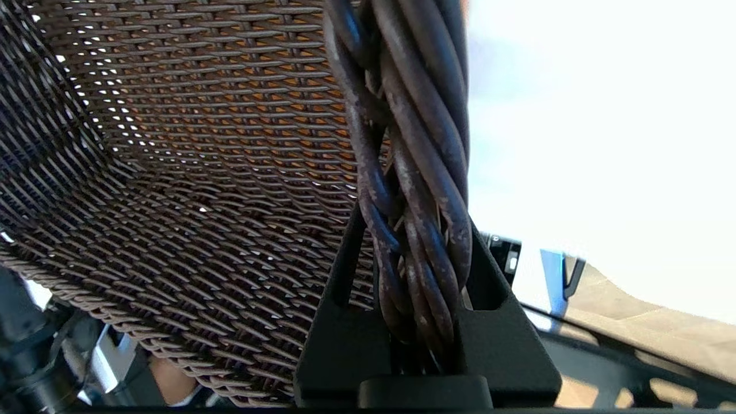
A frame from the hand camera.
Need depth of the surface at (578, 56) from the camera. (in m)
0.28 m.
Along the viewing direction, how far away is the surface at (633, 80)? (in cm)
28 cm.
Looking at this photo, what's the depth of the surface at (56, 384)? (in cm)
42 cm.
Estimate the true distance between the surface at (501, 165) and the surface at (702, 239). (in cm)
17 cm.
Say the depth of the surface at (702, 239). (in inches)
12 in.
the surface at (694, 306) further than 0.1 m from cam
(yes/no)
Yes.
